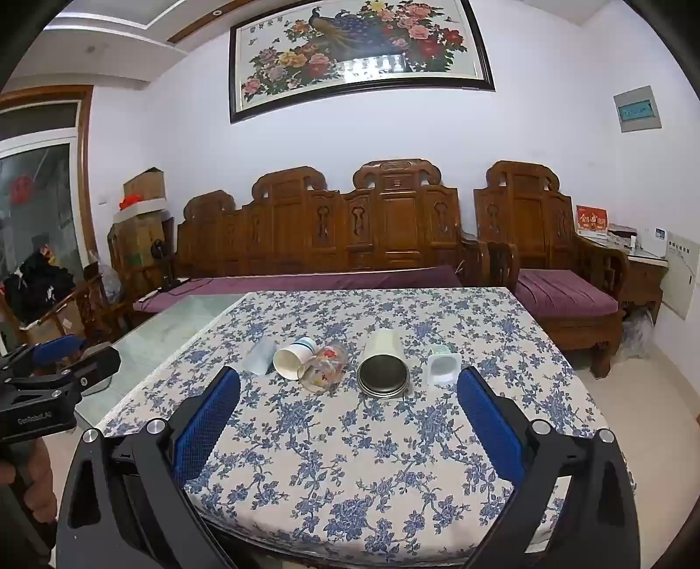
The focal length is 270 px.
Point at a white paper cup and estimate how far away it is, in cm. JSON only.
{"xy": [292, 356], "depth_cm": 50.6}
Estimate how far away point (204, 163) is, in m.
1.717
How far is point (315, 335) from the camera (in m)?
0.686
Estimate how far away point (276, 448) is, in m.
0.356
